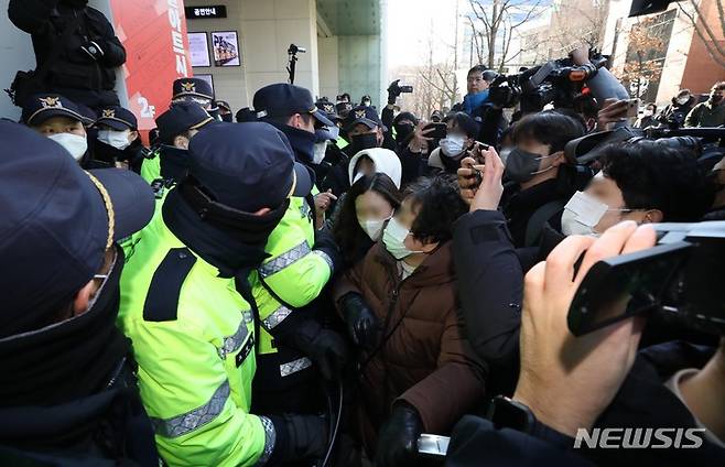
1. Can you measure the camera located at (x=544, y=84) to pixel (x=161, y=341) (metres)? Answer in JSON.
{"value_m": 1.488}
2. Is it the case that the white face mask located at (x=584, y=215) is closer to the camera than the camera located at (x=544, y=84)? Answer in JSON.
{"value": true}
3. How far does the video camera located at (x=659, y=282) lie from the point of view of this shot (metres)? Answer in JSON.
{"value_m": 0.421}
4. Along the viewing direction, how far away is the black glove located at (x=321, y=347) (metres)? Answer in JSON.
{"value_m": 1.025}
